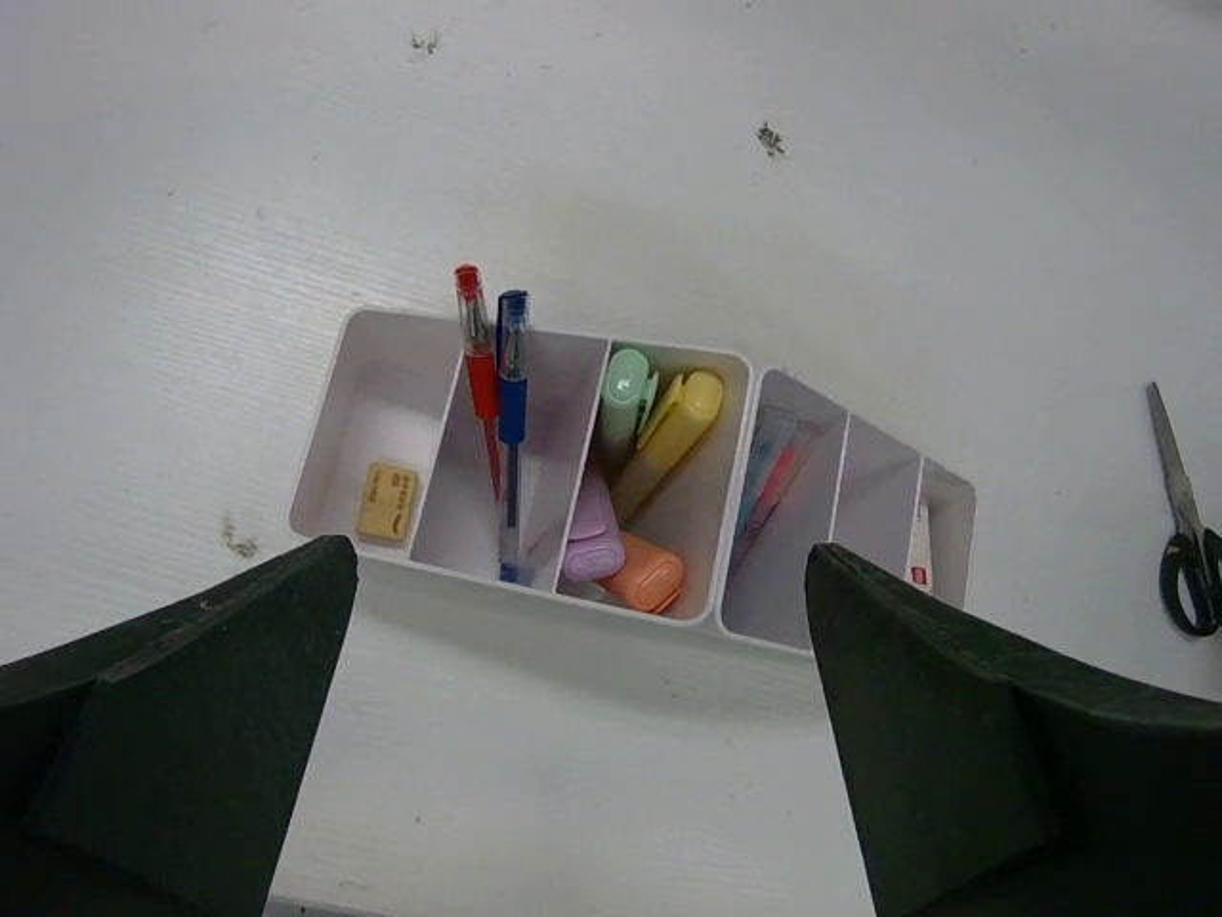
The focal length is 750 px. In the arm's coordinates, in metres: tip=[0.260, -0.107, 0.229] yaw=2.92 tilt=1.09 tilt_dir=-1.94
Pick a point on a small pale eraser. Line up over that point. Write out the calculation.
Small pale eraser: pixel (388, 497)
Where the gripper would land: (499, 577)
Offset right in the picture ~ -0.038 m
Offset up in the picture ~ 0.039 m
Picture right, in the arm's axes = (cos(yaw), sin(yaw)) = (cos(2.92), sin(2.92)) = (-0.976, 0.220)
Picture up, in the arm's axes = (-sin(yaw), cos(yaw)) = (-0.220, -0.976)
Move = offset right * picture right + offset up * picture up = -0.038 * (-0.976, 0.220) + 0.039 * (-0.220, -0.976) = (0.029, -0.046) m
New position = tip + move = (0.260, -0.107) + (0.029, -0.046) = (0.289, -0.153) m
Length of the move = sqrt(0.029**2 + (-0.046)**2) = 0.054 m
Already lined up (within 0.02 m)? 0.054 >= 0.02, so no
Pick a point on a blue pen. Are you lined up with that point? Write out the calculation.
Blue pen: pixel (516, 304)
Where the gripper would land: (499, 577)
Offset right in the picture ~ 0.001 m
Offset up in the picture ~ 0.094 m
Picture right, in the arm's axes = (cos(yaw), sin(yaw)) = (cos(2.92), sin(2.92)) = (-0.976, 0.220)
Picture up, in the arm's axes = (-sin(yaw), cos(yaw)) = (-0.220, -0.976)
Move = offset right * picture right + offset up * picture up = 0.001 * (-0.976, 0.220) + 0.094 * (-0.220, -0.976) = (-0.022, -0.092) m
New position = tip + move = (0.260, -0.107) + (-0.022, -0.092) = (0.238, -0.199) m
Length of the move = sqrt((-0.022)**2 + (-0.092)**2) = 0.095 m
Lined up (within 0.02 m)? 0.095 >= 0.02, so no
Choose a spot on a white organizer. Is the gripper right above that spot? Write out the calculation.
White organizer: pixel (396, 400)
Where the gripper would land: (499, 577)
Offset right in the picture ~ -0.038 m
Offset up in the picture ~ 0.087 m
Picture right, in the arm's axes = (cos(yaw), sin(yaw)) = (cos(2.92), sin(2.92)) = (-0.976, 0.220)
Picture up, in the arm's axes = (-sin(yaw), cos(yaw)) = (-0.220, -0.976)
Move = offset right * picture right + offset up * picture up = -0.038 * (-0.976, 0.220) + 0.087 * (-0.220, -0.976) = (0.018, -0.093) m
New position = tip + move = (0.260, -0.107) + (0.018, -0.093) = (0.278, -0.200) m
Length of the move = sqrt(0.018**2 + (-0.093)**2) = 0.095 m
Lined up (within 0.02 m)? 0.095 >= 0.02, so no
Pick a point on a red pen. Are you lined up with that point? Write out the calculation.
Red pen: pixel (478, 333)
Where the gripper would land: (499, 577)
Offset right in the picture ~ -0.010 m
Offset up in the picture ~ 0.087 m
Picture right, in the arm's axes = (cos(yaw), sin(yaw)) = (cos(2.92), sin(2.92)) = (-0.976, 0.220)
Picture up, in the arm's axes = (-sin(yaw), cos(yaw)) = (-0.220, -0.976)
Move = offset right * picture right + offset up * picture up = -0.010 * (-0.976, 0.220) + 0.087 * (-0.220, -0.976) = (-0.009, -0.087) m
New position = tip + move = (0.260, -0.107) + (-0.009, -0.087) = (0.251, -0.194) m
Length of the move = sqrt((-0.009)**2 + (-0.087)**2) = 0.087 m
Lined up (within 0.02 m)? 0.087 >= 0.02, so no
